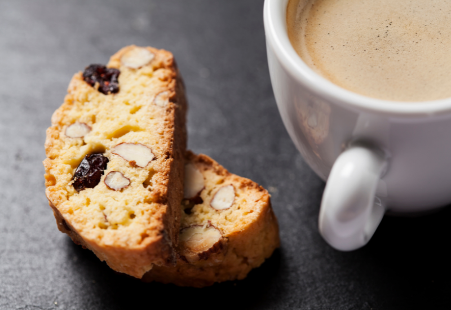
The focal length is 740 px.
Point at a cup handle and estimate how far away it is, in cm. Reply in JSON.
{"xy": [352, 198], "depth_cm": 19.5}
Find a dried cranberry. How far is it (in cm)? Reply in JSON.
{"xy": [89, 171], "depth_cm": 24.0}
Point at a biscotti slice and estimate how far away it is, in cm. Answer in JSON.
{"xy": [120, 159], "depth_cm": 24.1}
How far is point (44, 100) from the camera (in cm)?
30.2
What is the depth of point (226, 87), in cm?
30.2
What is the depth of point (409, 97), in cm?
21.0
